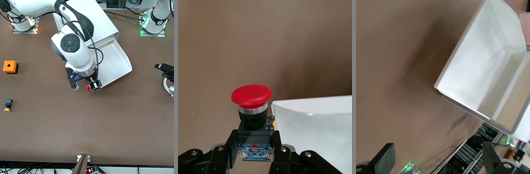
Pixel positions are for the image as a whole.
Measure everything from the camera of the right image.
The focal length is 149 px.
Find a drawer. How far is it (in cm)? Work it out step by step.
Location: (486, 68)
Endpoints: (478, 117), (523, 37)
Apparent span = sqrt((523 - 478)**2 + (117 - 37)**2) = 92 px
True span ~ 28.0 cm
Distance from the camera = focal length * true span / apparent span = 149 * 28.0 / 92 = 45.3 cm
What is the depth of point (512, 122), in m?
0.424
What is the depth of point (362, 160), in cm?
43.9
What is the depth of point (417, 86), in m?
0.483
